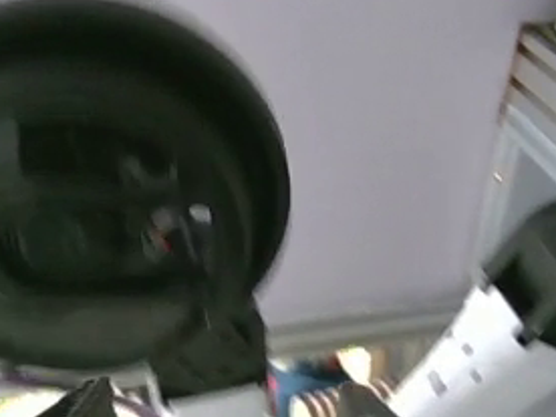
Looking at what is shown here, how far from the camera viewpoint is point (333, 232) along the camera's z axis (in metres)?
0.78

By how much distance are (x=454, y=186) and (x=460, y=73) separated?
0.382 feet

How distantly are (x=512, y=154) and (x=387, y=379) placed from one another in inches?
13.46

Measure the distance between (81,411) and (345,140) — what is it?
24.35 inches

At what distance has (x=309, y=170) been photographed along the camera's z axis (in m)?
0.73

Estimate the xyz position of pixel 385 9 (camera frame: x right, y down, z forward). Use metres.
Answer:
(0.087, -0.160, 0.669)

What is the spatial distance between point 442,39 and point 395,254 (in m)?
0.22

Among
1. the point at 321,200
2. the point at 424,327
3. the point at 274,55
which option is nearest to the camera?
the point at 274,55

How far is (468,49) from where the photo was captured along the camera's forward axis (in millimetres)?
708

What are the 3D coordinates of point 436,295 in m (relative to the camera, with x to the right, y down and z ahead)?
(0.170, 0.094, 0.856)

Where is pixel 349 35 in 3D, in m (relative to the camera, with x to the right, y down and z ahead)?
(0.058, -0.141, 0.675)

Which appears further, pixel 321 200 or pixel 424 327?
pixel 424 327

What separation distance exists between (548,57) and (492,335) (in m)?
0.32

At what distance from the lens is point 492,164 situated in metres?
0.78

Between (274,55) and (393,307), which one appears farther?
(393,307)

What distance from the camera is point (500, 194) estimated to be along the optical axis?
77.1 cm

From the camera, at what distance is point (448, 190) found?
785 millimetres

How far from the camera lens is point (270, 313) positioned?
2.665ft

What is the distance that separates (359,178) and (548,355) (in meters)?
0.34

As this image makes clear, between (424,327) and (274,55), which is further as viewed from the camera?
(424,327)

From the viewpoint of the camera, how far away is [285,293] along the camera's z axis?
0.80 m

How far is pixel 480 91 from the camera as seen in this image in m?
0.73

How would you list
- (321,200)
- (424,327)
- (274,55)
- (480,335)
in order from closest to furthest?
(480,335), (274,55), (321,200), (424,327)
